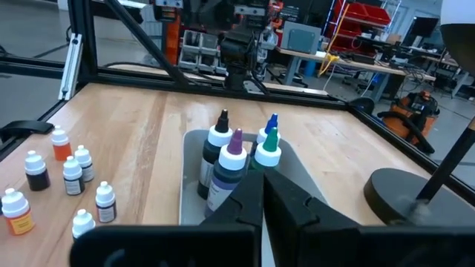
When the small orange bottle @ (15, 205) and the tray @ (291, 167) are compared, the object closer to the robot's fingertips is the tray.
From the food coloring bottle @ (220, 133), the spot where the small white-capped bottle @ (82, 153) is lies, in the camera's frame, 6.5 inches to the left, 0.9 inches down and 0.7 inches forward.
